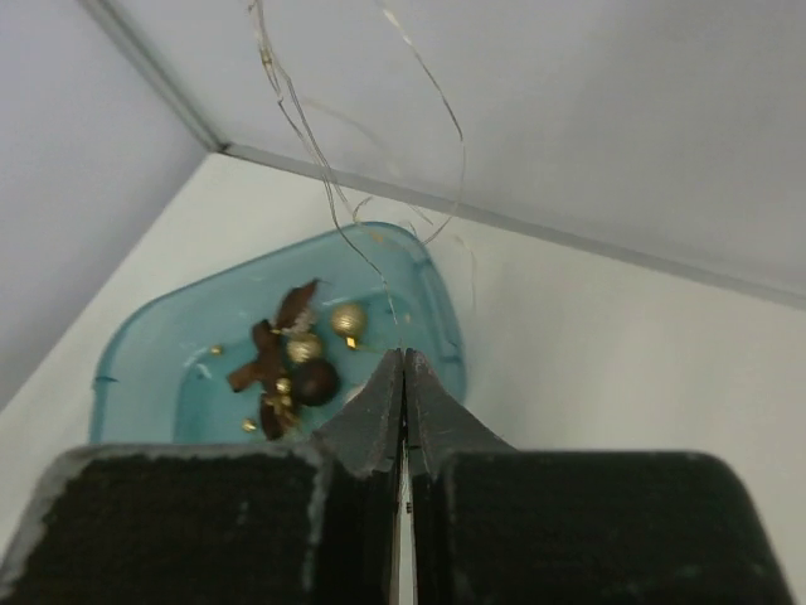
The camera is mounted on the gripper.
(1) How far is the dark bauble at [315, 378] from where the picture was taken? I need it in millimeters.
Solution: 474
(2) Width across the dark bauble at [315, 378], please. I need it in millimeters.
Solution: 47
